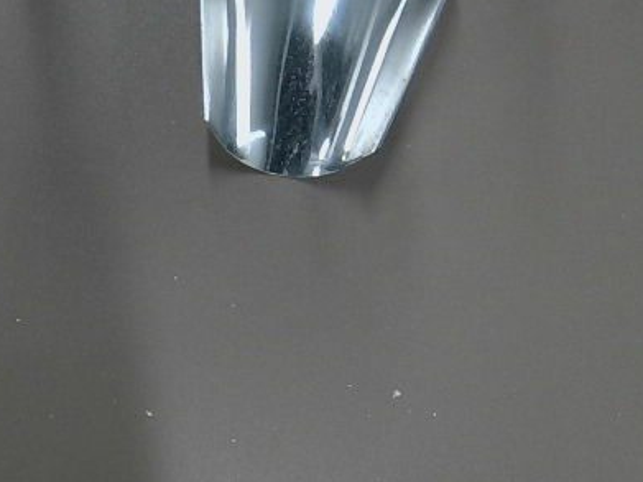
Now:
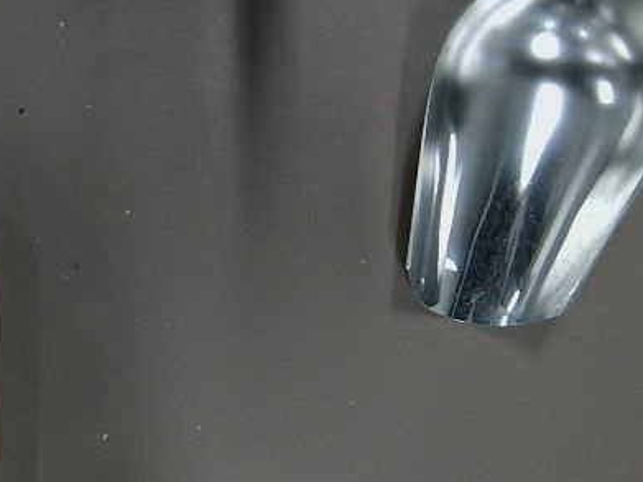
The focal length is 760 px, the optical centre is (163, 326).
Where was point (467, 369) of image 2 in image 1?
[295, 230]
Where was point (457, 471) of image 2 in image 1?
[294, 340]
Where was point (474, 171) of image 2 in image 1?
[266, 6]
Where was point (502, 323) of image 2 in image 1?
[315, 172]
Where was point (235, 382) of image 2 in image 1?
[52, 269]
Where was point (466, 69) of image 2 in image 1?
out of view
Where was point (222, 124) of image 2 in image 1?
out of view
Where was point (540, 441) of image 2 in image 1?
[378, 300]
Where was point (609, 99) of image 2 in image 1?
out of view
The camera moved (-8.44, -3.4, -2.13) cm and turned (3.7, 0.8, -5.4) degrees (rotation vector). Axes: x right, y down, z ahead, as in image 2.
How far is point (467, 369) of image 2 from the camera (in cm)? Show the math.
In image 1: (295, 230)
Lens distortion: small
With the camera's turn undone = (295, 230) rotated by (-3.7, -0.8, 5.4) degrees = (289, 292)
Parallax in x = 289 - 467 = -178 px
Pixels from centre = 289 - 163 = 126 px
Depth = (focal length * move right - pixels from centre * move ahead) / parallax = (760 * (-8.44) - 126 * (-2.13)) / (-178) = (-6414.4 - (-268.38)) / (-178) = -6146.02 / (-178) = 34.5 cm
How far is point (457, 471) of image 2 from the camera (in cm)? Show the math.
In image 1: (294, 340)
Lens distortion: small
With the camera's turn undone = (294, 340) rotated by (-3.7, -0.8, 5.4) degrees = (279, 401)
Parallax in x = 279 - 457 = -178 px
Pixels from centre = 279 - 163 = 116 px
Depth = (focal length * move right - pixels from centre * move ahead) / parallax = (760 * (-8.44) - 116 * (-2.13)) / (-178) = (-6414.4 - (-247.08)) / (-178) = -6167.32 / (-178) = 34.6 cm
